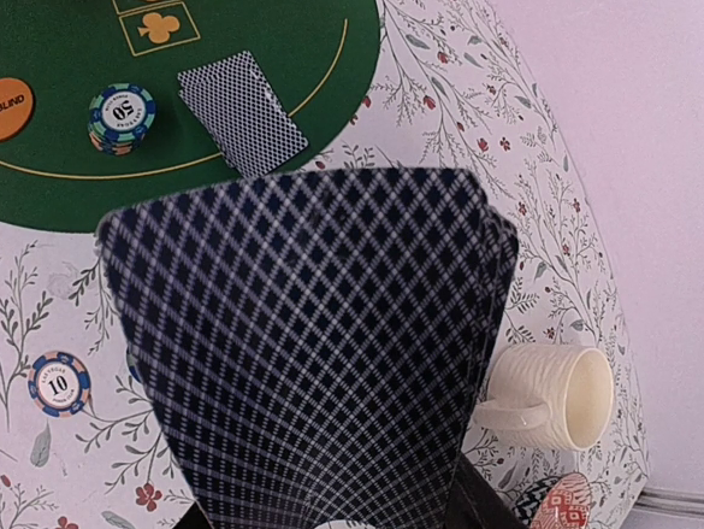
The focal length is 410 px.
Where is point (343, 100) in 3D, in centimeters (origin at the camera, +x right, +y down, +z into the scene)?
(-0.7, -13.6, 32.1)

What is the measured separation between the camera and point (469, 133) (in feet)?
1.29

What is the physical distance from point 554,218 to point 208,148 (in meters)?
0.38

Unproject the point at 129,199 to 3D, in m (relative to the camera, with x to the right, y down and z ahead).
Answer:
(-0.141, -0.041, 0.231)

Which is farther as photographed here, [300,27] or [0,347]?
[300,27]

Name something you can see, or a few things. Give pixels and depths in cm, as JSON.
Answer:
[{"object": "floral tablecloth", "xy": [3, 318], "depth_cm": 18.2}, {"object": "orange button", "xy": [1, 107], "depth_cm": 18.8}]

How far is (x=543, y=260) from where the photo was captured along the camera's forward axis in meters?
0.42

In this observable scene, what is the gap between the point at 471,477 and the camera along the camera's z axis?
75mm

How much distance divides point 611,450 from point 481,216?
583 mm

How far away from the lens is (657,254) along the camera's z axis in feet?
1.42

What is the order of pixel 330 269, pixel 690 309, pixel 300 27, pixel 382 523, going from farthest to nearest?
pixel 690 309, pixel 300 27, pixel 382 523, pixel 330 269

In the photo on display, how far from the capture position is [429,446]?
0.07 metres

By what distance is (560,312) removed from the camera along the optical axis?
41.9 cm

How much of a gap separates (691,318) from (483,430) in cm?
34.9

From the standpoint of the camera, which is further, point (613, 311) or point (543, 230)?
point (613, 311)

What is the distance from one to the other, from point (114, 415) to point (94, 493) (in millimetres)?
55

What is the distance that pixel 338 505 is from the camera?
0.08m

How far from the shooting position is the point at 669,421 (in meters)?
0.47
